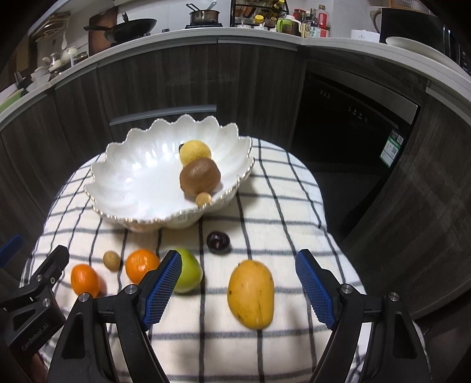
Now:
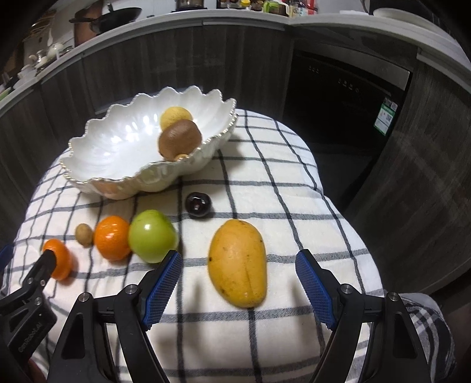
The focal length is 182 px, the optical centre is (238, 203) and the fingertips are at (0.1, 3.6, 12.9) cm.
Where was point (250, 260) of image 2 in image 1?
[262, 294]
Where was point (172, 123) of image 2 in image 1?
[193, 159]
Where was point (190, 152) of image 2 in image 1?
[210, 191]
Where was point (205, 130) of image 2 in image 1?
[223, 165]
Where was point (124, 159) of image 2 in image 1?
[145, 187]
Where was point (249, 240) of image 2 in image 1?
[262, 279]
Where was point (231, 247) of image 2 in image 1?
[247, 283]
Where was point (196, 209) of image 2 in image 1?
[217, 247]
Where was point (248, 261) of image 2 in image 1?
[260, 295]
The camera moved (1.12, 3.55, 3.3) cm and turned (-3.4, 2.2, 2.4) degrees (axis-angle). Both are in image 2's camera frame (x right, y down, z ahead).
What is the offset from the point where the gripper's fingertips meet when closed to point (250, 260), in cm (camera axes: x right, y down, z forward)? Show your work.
Match in image 1: (262, 294)
Lens distortion: too large to triangulate
Estimated depth: about 13.5 cm
Right of the camera: about 0.9 cm
Down from the camera: about 4.4 cm
From the fingertips = (right, down, depth) - fingertips = (0.9, 4.4, 13.5) - (0.1, 3.6, 12.9) = (0.8, 0.8, 0.6) cm
Between the fingers? yes
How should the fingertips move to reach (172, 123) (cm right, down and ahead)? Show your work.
Match in image 1: (193, 159)
Lens distortion: too large to triangulate
Estimated depth: about 24.6 cm
Right of the camera: about -10.0 cm
Down from the camera: about -12.3 cm
From the fingertips = (right, down, depth) - fingertips = (-10.0, -12.3, 24.6) - (0.1, 3.6, 12.9) = (-10.1, -15.9, 11.7) cm
Between the fingers? no
